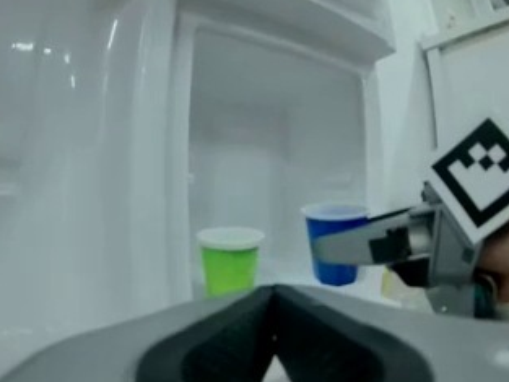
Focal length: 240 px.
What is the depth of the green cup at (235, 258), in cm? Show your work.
Physical span ≈ 5.8 cm
Edges: (201, 263), (258, 256)
Span in pixels = √((258 - 201)² + (263 - 256)²) = 57 px
Distance from the camera = focal length × physical span / span in pixels = 240 × 5.8 / 57 = 24.4 cm
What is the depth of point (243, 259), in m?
0.24
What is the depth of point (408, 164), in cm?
72.9
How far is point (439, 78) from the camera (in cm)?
80.2
